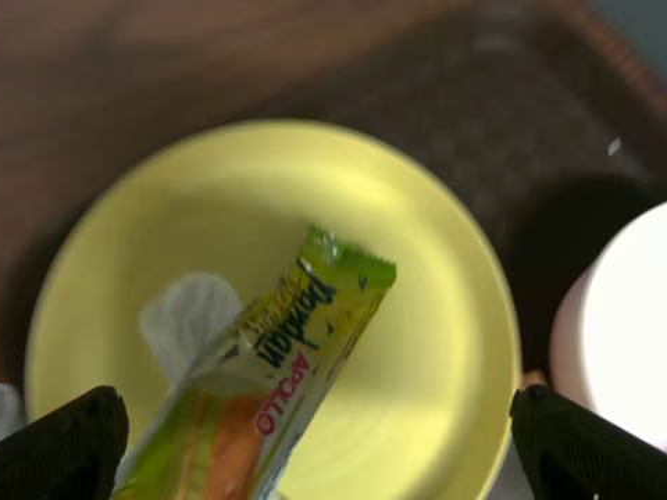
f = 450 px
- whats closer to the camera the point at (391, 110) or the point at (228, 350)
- the point at (228, 350)
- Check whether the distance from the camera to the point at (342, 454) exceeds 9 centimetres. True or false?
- true
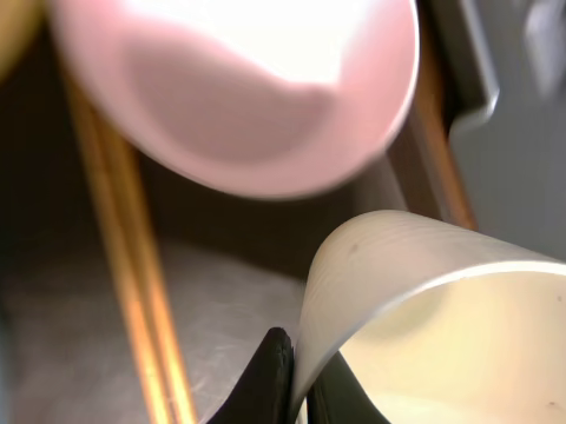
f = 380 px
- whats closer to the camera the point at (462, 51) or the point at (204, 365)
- the point at (204, 365)
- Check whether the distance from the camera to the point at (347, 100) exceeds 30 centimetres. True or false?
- false
